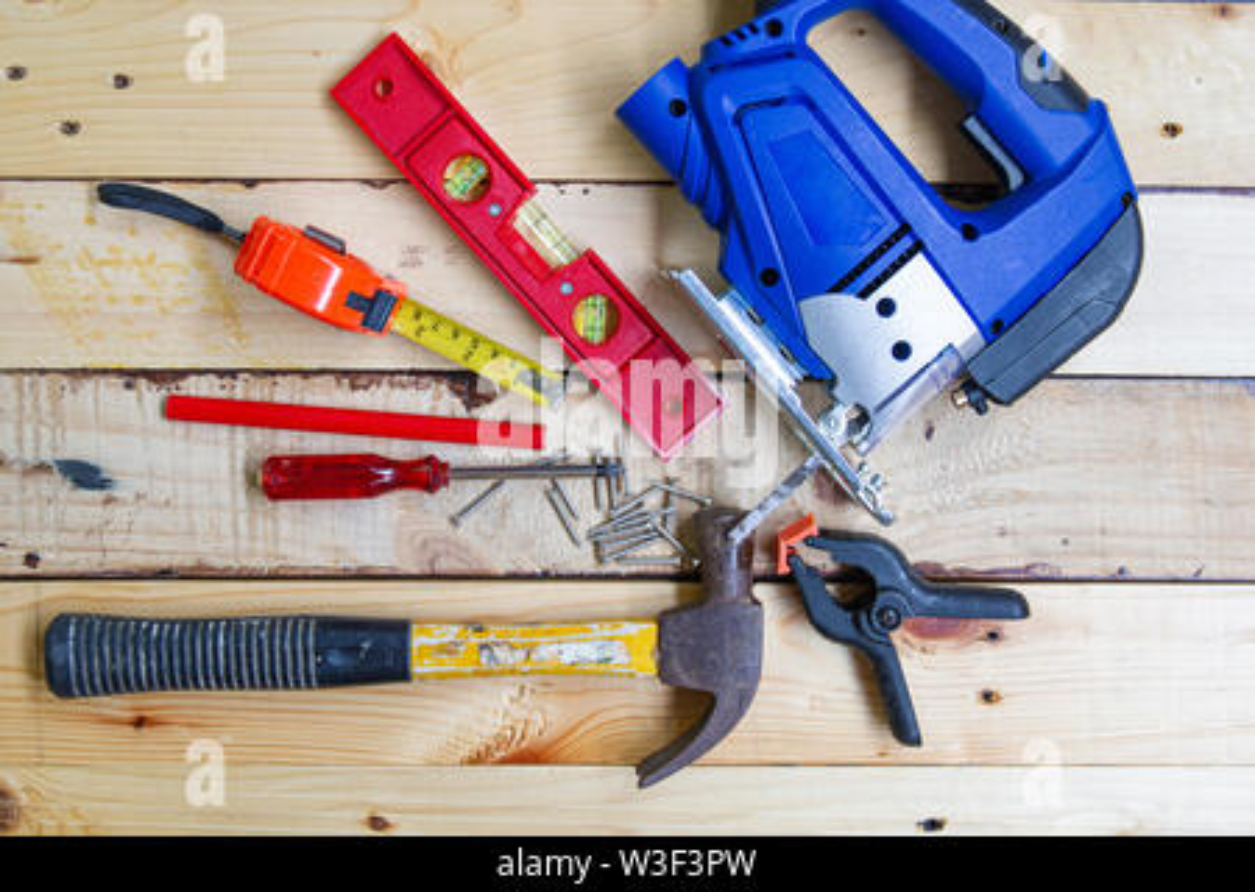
how long the hammer black rubber grip near column 221, row 653 in real life
Answer in a sentence.
Answer:
The longest side of the hammer black rubber grip near column 221, row 653 is approximately 154 millimeters.
So which is larger, the claw hammer or else the red screwdriver? Answer in a sentence.
Answer:
Between the red screwdriver and the claw hammer, the bigger item is the claw hammer.
What size is the red spirit level along its longest edge? Answer in a sentence.
Answer:
Judging from the image, the red spirit level is about 216 millimeters long.
Set the gripper width for the hammer black rubber grip near column 221, row 653: how wide is it? Answer in a sentence.
Answer:
Measured across, the hammer black rubber grip near column 221, row 653 comes to 30 millimeters.
